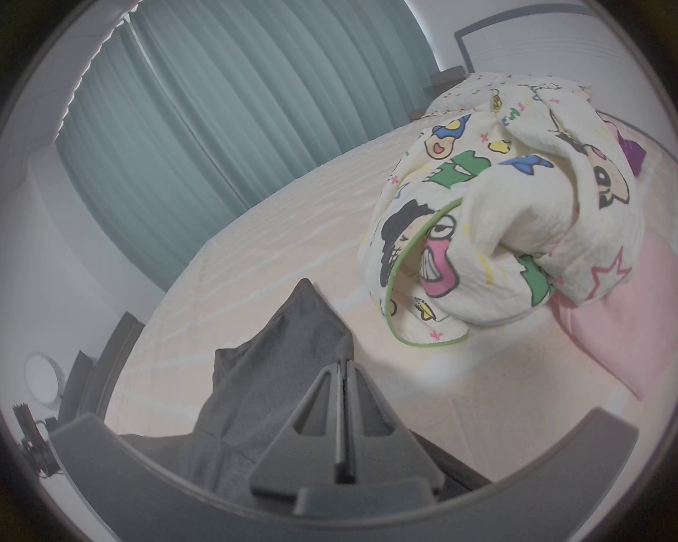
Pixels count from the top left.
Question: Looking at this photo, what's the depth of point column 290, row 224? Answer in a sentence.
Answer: The camera is separated from point column 290, row 224 by 366 millimetres.

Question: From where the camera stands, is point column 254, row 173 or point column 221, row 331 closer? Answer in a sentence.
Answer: Point column 254, row 173 and point column 221, row 331 differ in depth, and the closer of them is point column 221, row 331.

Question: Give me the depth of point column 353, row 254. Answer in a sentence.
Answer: Point column 353, row 254 appears at a camera distance of 191 millimetres.

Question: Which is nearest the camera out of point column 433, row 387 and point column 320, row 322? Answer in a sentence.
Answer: In the comparison between point column 433, row 387 and point column 320, row 322, the closer to the camera is point column 433, row 387.

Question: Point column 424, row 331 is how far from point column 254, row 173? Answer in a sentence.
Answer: Going straight from point column 254, row 173 to point column 424, row 331 covers 1400 millimetres.

